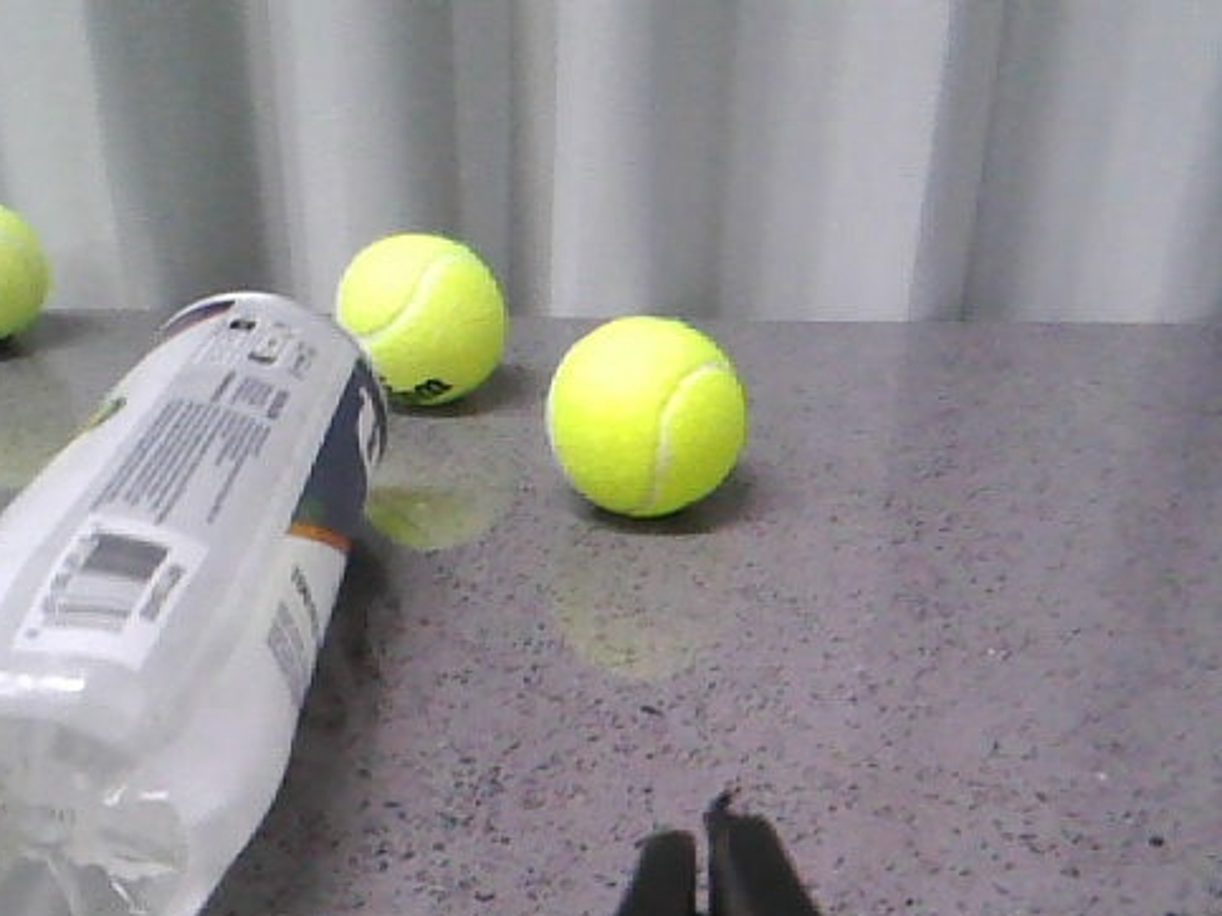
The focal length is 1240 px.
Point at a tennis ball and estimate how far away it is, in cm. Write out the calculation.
Location: (648, 398)
Edges: (646, 317), (646, 517)
Size in the image = 517 − 317 = 200 px
Physical size ≈ 6.7 cm
Depth = focal length × physical size ÷ size in the image = 1240 × 6.7 ÷ 200 = 41.5 cm
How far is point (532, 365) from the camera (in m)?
0.57
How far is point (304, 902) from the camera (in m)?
0.26
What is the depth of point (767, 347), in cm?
61.9
